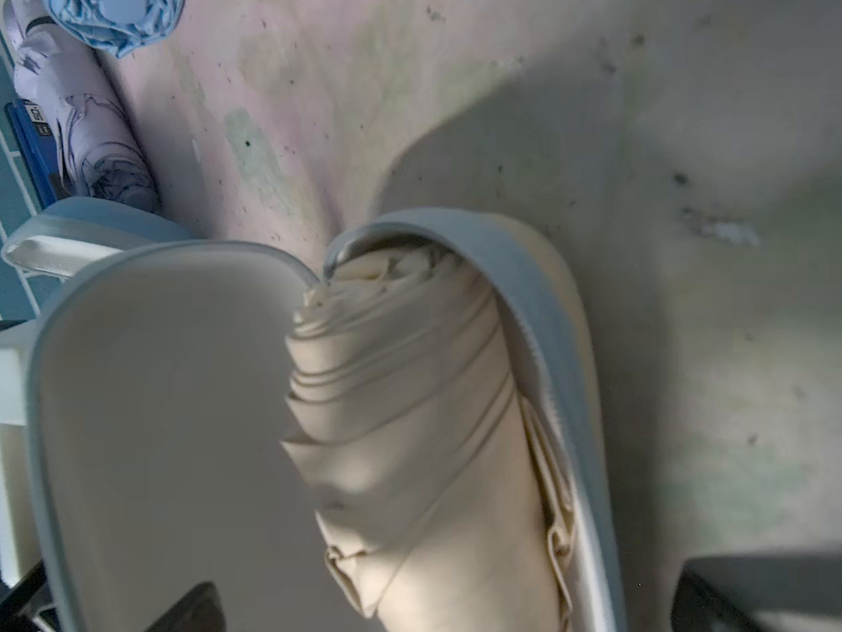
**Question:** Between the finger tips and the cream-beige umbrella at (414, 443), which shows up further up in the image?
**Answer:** The cream-beige umbrella at (414, 443) is further up in the image.

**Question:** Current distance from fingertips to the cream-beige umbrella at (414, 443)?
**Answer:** My estimate: 3.6 centimetres.

